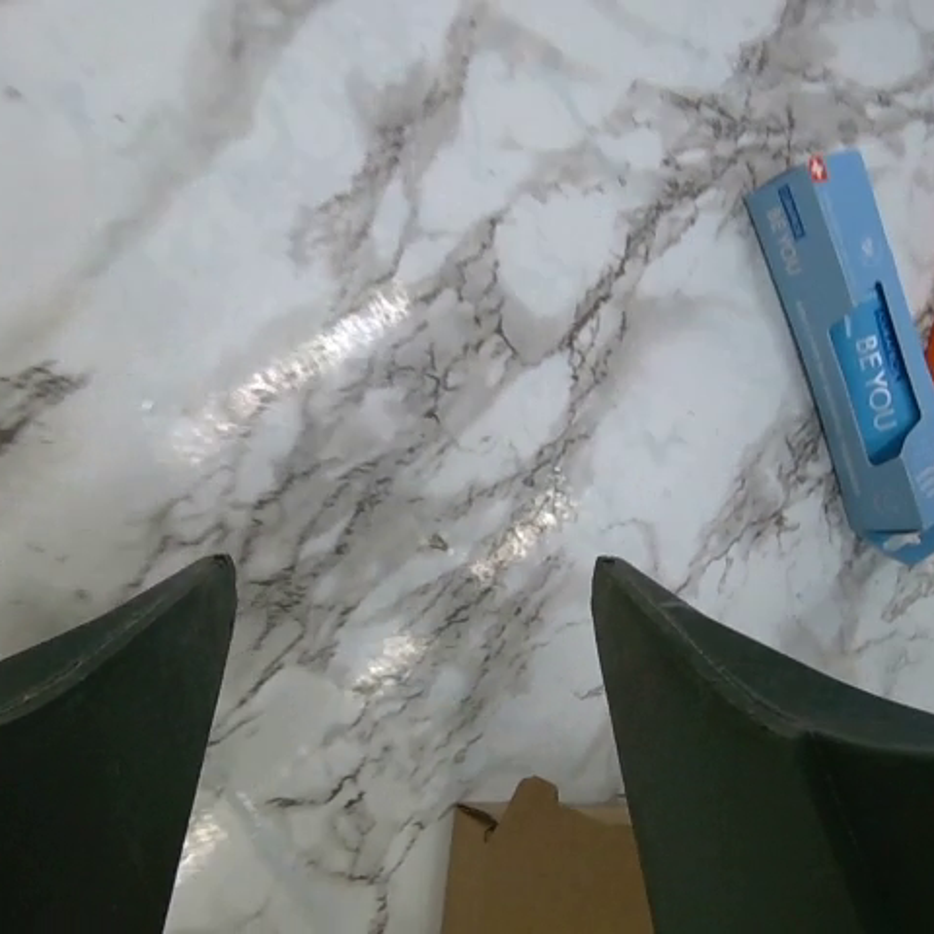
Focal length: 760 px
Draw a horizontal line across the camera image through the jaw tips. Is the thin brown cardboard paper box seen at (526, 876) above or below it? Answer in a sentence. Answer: In the camera image, the thin brown cardboard paper box seen at (526, 876) is below the jaw tips.
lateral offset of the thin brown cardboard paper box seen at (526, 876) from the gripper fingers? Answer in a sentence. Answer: The lateral move that lines the hand up with the thin brown cardboard paper box is 0.030 m right.
